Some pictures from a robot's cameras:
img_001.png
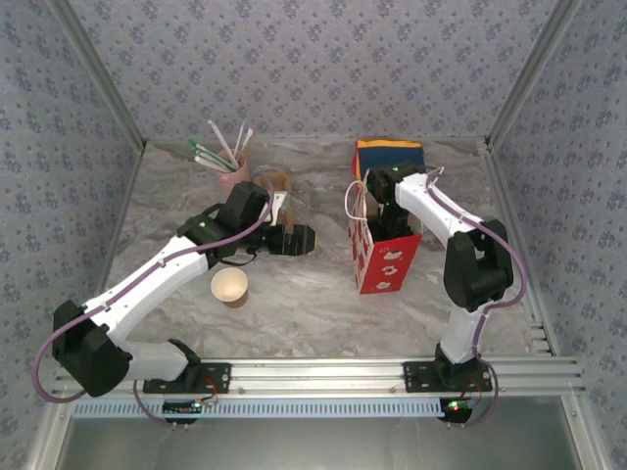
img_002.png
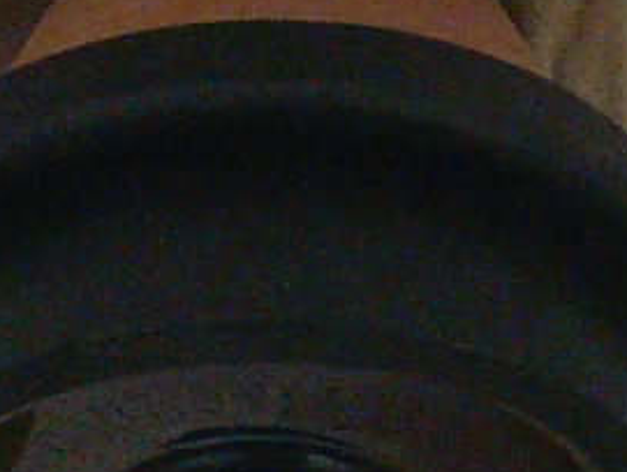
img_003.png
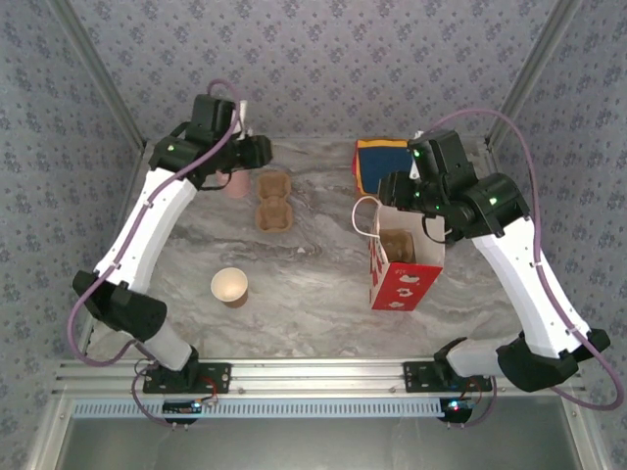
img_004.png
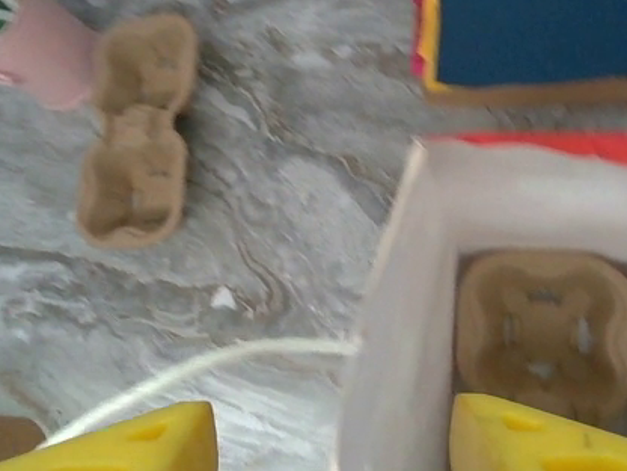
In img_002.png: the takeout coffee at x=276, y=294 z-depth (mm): 61
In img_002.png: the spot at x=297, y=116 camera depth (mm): 66
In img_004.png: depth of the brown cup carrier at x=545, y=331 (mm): 392
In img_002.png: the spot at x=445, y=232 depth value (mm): 67
